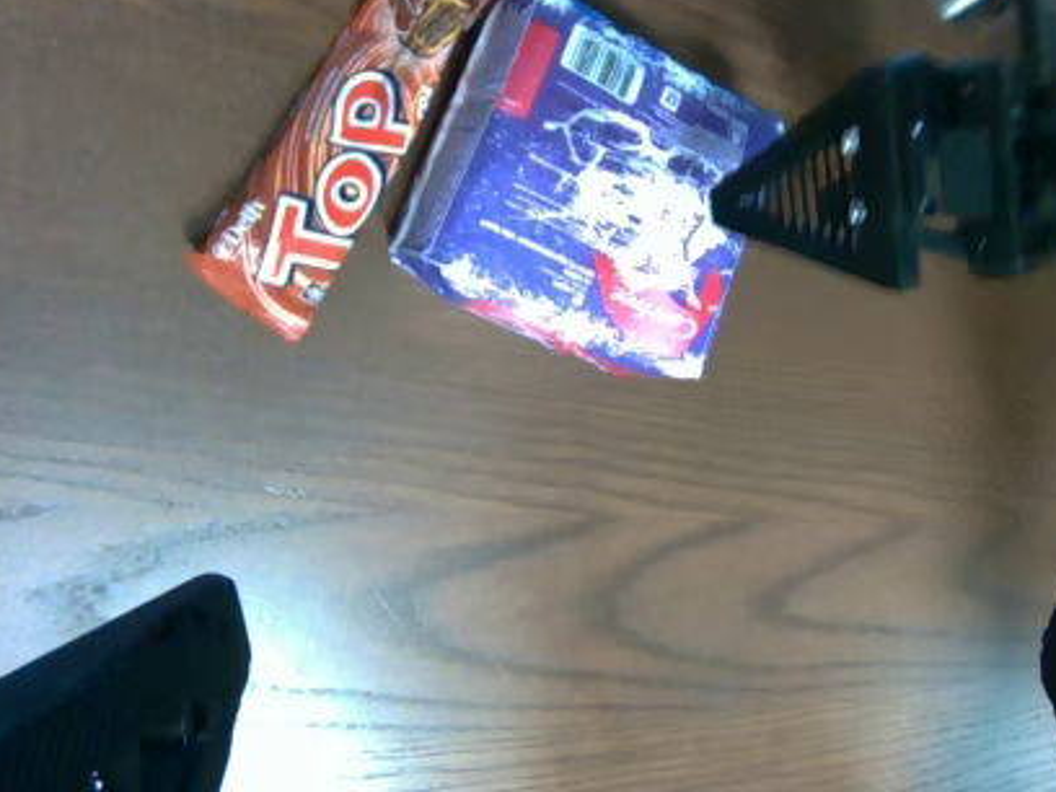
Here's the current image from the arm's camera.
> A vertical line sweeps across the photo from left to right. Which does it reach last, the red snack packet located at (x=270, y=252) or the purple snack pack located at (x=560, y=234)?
the purple snack pack
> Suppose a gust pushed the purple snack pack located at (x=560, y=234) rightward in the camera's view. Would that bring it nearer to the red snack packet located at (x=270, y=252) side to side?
no
